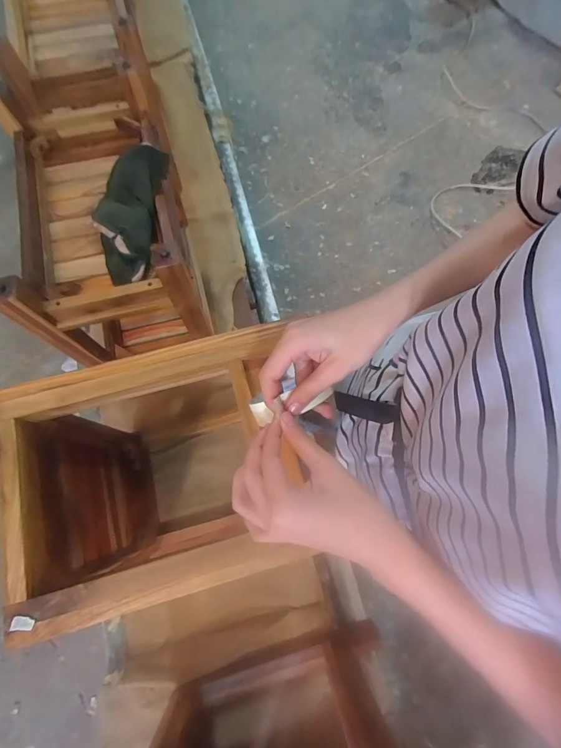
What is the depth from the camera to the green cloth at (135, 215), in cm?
69.1
